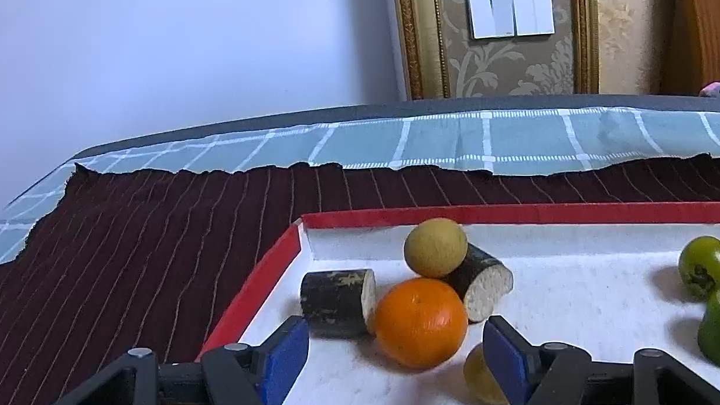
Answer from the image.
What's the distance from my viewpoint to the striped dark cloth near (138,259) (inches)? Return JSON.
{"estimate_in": 12.7}
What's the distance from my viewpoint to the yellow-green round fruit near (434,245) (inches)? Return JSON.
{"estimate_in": 8.0}
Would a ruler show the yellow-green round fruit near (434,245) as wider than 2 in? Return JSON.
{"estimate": false}
